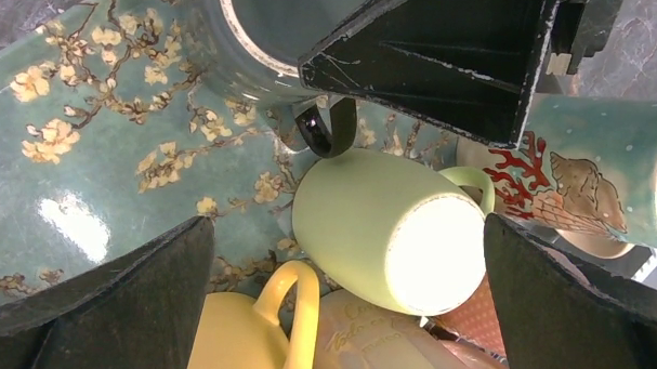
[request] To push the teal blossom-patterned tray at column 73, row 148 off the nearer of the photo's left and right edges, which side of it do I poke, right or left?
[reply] right
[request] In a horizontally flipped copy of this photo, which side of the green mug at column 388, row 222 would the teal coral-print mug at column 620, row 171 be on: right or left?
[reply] left
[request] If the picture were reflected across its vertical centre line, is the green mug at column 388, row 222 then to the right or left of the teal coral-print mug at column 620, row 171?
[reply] right
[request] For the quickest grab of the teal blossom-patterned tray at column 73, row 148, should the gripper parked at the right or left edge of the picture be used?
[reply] left
